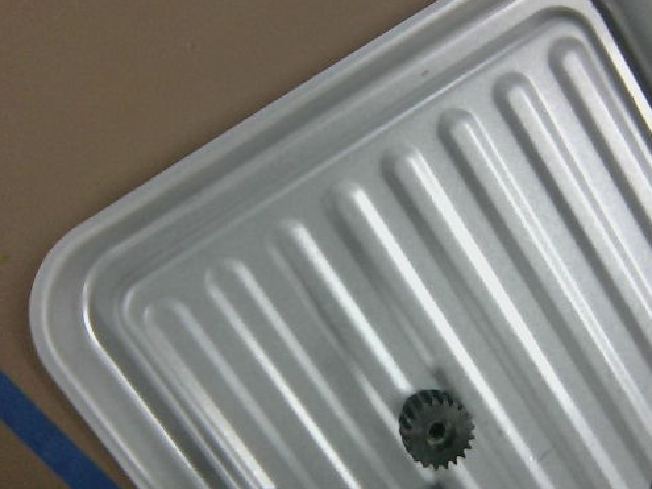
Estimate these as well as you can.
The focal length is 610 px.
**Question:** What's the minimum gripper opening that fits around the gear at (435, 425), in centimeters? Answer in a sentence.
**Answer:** The gear at (435, 425) is approximately 2.2 centimeters in width.

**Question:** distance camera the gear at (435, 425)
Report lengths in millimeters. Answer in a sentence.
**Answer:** The gear at (435, 425) is at a depth of 181 millimeters.

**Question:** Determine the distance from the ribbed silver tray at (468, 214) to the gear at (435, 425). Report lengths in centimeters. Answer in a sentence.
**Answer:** A string stretched from the ribbed silver tray at (468, 214) to the gear at (435, 425) would measure 6.3 centimeters.

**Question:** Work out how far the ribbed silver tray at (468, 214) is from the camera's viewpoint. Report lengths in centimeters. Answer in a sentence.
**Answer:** The ribbed silver tray at (468, 214) has a depth from the camera of 18.4 centimeters.

